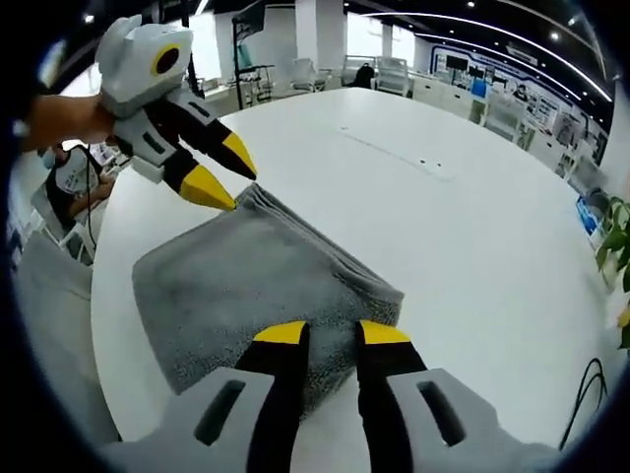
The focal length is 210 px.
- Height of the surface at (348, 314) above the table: 1.4in
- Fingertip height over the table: 1.4in
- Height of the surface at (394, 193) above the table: 0.0in
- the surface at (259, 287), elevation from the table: 1.4in
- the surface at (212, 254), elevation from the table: 1.1in
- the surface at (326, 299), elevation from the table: 1.4in
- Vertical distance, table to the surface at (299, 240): 1.3in
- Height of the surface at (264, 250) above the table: 1.3in
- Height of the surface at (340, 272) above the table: 1.5in
